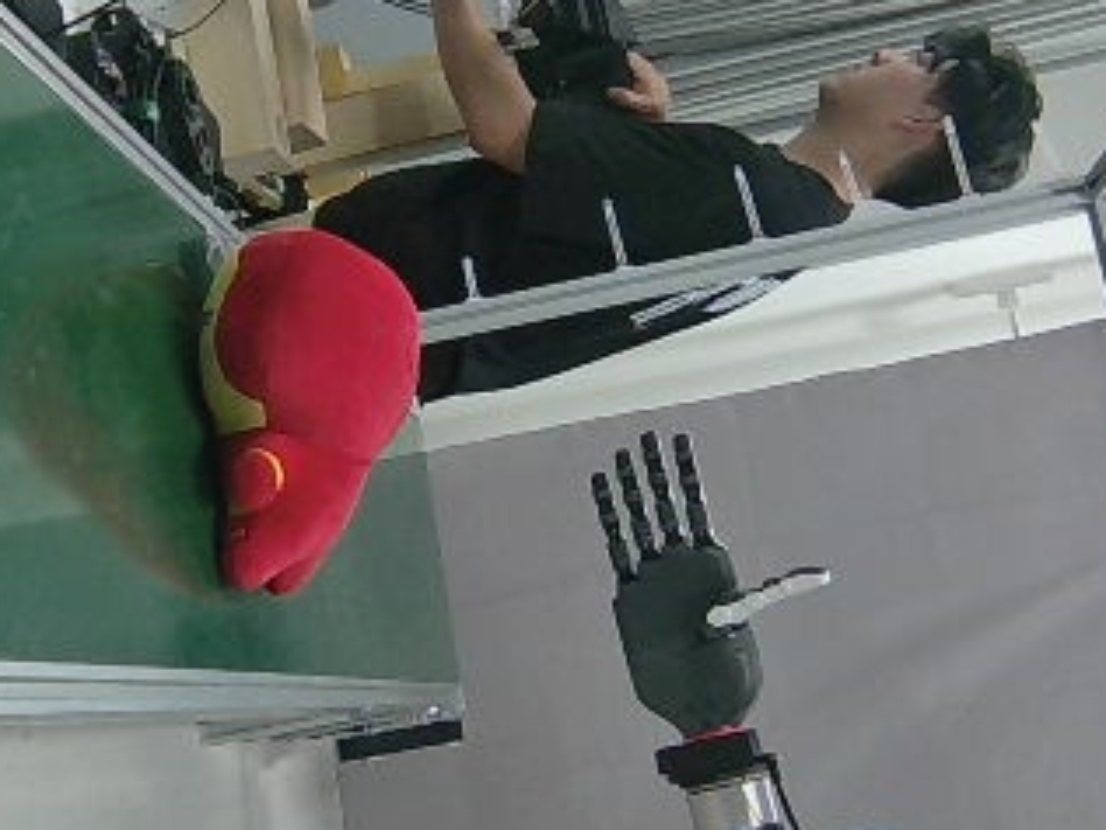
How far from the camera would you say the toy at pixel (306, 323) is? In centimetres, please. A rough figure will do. 84
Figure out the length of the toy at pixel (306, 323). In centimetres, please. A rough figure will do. 19
